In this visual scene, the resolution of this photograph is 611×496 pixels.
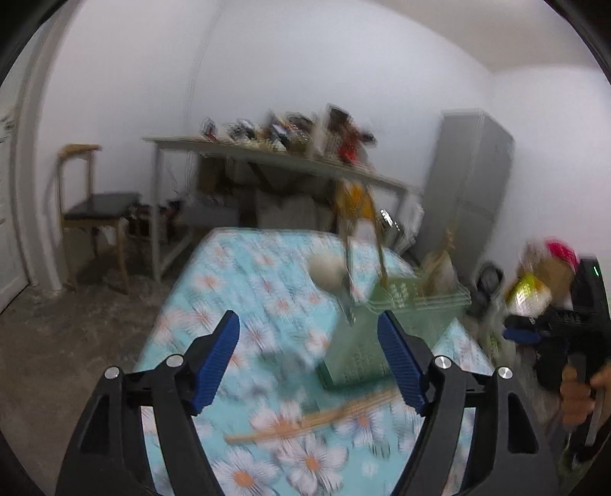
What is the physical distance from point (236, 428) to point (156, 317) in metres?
0.882

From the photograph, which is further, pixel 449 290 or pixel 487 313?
pixel 487 313

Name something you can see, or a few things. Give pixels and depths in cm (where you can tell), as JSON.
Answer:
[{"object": "green perforated utensil basket", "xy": [360, 343], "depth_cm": 20.8}, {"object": "floral tablecloth", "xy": [244, 290], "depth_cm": 37.9}, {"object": "cluttered wooden table", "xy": [275, 157], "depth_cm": 81.9}, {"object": "grey fridge", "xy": [466, 183], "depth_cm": 153.4}, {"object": "chair", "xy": [92, 202]}]

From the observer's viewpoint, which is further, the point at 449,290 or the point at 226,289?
the point at 226,289

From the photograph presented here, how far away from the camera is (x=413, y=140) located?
6.364ft

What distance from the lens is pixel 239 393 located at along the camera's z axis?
21.2cm

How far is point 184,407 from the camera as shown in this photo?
0.053 metres

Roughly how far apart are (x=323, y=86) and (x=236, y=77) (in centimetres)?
79.7

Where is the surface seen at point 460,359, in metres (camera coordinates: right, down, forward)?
(0.270, 0.178, 0.316)

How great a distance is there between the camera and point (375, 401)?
0.764 ft

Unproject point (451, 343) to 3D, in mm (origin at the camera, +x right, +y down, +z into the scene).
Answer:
(266, 159, 349)

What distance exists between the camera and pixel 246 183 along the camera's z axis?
1.814 metres

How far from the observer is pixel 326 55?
154.7cm

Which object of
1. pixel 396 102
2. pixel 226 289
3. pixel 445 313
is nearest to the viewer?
pixel 445 313

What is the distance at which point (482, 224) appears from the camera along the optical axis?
67.28 inches

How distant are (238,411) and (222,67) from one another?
2431 millimetres

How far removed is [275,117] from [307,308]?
1622 millimetres

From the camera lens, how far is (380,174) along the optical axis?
2.085 meters
